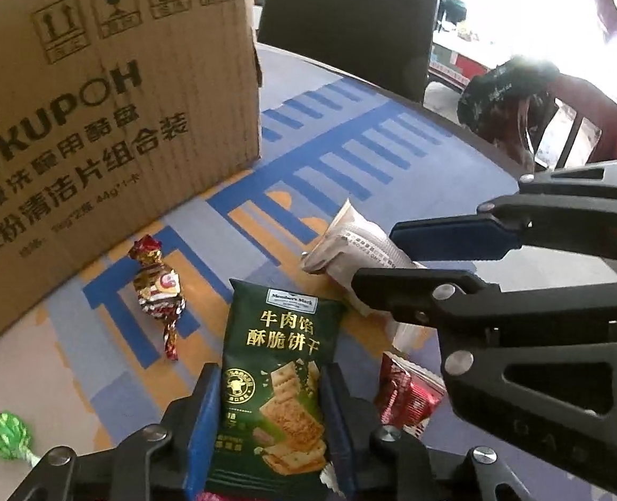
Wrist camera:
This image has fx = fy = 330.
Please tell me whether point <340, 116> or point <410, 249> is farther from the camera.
Point <340, 116>
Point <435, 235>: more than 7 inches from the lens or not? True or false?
False
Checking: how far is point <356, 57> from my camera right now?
22.5 inches
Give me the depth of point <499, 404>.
2.0 inches
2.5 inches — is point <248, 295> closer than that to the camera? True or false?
False
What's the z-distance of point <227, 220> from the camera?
6.9 inches
